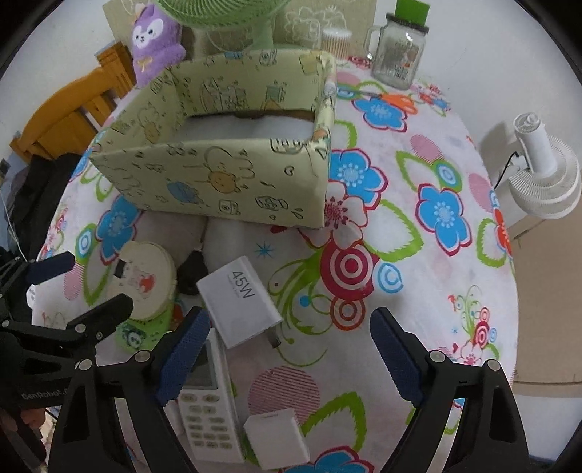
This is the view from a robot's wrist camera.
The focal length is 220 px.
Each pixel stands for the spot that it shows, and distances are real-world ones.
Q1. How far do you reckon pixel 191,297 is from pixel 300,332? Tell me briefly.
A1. As the crow flies, pixel 191,297 to pixel 300,332 is 3.9 inches.

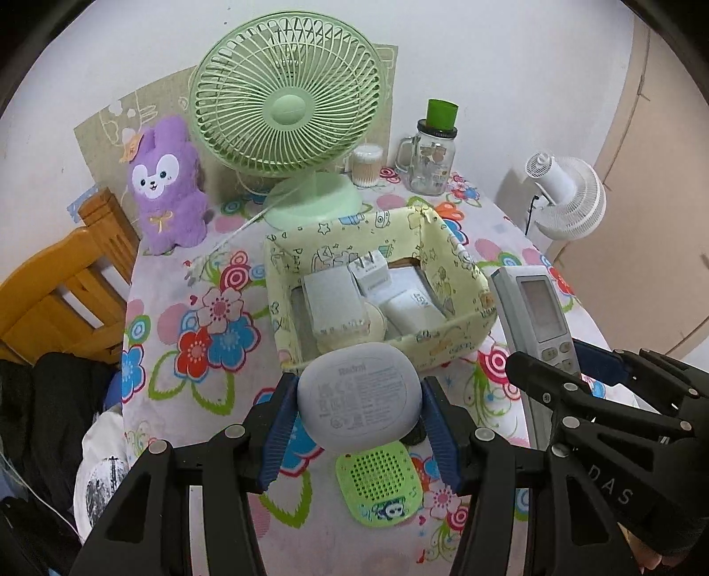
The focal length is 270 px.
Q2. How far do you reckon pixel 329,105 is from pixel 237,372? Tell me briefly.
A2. As the crow flies, pixel 329,105 to pixel 237,372 is 12.1 inches.

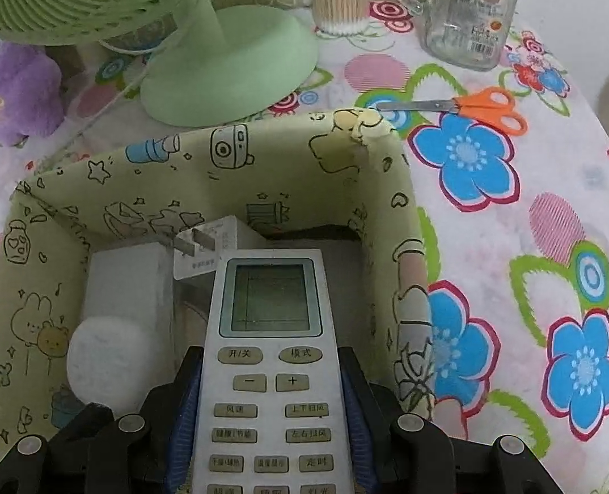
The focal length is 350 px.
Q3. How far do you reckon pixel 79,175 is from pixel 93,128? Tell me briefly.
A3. As the crow flies, pixel 79,175 to pixel 93,128 is 7.9 inches.

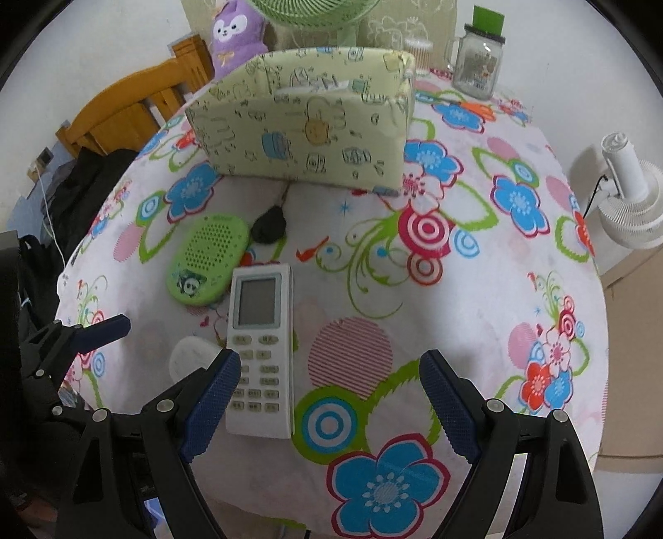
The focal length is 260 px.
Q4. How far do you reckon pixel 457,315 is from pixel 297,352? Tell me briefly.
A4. As the crow flies, pixel 457,315 to pixel 297,352 is 4.8 inches.

